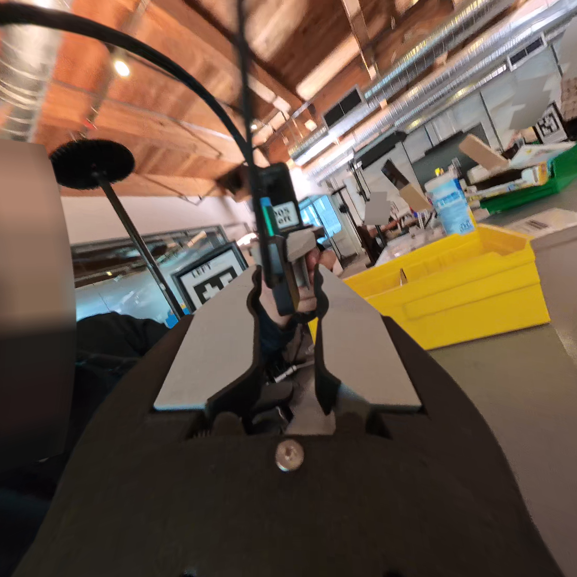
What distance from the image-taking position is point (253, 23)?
266.1 cm

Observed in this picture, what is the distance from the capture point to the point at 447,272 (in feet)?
0.94

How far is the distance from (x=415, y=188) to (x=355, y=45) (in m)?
3.76

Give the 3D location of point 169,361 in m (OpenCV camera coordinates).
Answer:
(-0.037, 0.023, 0.074)

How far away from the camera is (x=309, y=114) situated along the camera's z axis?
14.477ft

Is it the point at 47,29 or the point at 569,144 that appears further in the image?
the point at 47,29

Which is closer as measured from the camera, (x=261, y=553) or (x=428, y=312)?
(x=261, y=553)

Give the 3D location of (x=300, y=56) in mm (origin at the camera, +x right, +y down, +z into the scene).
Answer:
(164, -3281, 3430)

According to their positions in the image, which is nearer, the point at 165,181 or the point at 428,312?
the point at 428,312

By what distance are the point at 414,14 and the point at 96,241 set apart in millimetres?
5716

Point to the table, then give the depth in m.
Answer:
(499, 390), 0.226 m

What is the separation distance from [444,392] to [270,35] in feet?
13.69

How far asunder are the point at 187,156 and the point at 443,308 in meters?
5.05

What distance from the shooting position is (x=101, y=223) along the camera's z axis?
3427mm

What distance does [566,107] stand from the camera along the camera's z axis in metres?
2.78

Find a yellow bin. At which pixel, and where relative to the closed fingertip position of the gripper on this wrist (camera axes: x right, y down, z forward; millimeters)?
[453,281], offset (197, 5, 136)

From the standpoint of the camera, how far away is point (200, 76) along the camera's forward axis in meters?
2.94

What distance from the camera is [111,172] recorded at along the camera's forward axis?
4.534 ft

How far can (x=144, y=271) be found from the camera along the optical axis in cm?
449.6
